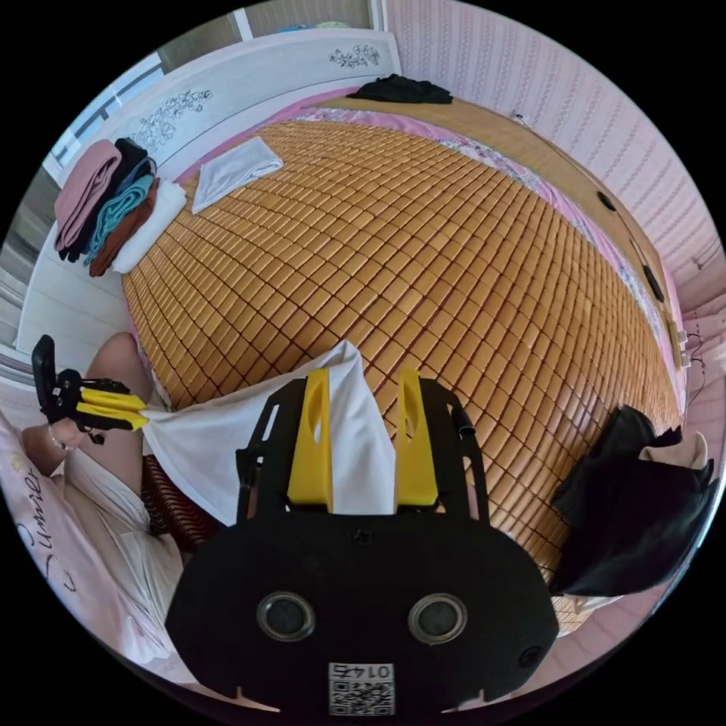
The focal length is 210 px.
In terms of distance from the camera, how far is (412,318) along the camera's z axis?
0.248m

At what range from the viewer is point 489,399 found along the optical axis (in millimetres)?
225

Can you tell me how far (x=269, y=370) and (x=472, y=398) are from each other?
24.3 cm

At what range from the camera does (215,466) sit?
0.223m

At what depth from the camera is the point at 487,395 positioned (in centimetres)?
22.6

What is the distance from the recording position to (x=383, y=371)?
0.237m

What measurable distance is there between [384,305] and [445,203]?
0.793 ft

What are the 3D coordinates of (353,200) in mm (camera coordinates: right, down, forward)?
(-19, -287, 287)

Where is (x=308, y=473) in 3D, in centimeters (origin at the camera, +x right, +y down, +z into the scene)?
(-1.9, 3.3, 6.4)

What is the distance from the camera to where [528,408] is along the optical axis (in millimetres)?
219

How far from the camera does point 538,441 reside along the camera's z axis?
20.9 centimetres

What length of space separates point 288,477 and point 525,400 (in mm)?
278

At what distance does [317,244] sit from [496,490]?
0.405 meters

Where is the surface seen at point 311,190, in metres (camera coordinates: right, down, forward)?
(-0.097, -0.332, 0.297)

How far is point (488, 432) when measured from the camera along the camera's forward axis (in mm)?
218

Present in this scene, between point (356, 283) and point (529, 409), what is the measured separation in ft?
0.901

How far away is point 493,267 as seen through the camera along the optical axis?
0.257 metres

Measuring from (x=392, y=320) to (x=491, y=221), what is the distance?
0.271 metres
